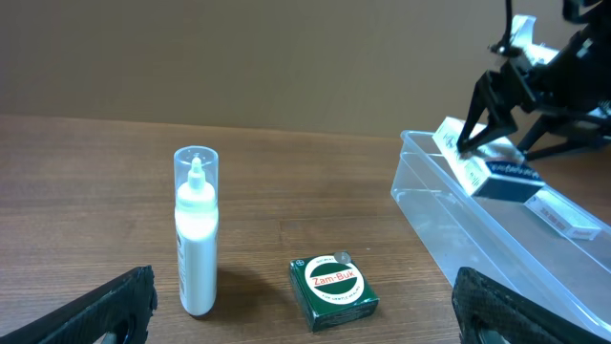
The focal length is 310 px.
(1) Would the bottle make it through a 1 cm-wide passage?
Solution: no
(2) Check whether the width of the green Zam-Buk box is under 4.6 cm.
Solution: no
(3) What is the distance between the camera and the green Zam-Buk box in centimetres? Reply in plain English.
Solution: It's 26.7 cm away.
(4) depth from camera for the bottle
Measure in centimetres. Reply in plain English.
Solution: It's 20.5 cm away.
